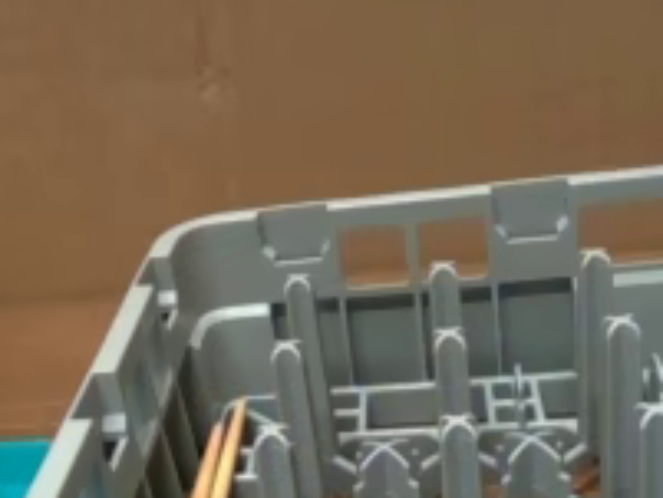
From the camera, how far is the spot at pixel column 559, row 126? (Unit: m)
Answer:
0.597 m
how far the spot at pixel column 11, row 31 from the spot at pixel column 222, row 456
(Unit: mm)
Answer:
309 mm
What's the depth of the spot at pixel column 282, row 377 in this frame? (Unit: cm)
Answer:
39.3 cm
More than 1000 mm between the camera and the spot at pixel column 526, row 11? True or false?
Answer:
false
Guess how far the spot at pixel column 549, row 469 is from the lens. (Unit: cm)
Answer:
39.5 cm
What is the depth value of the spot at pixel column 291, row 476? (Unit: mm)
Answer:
321 mm
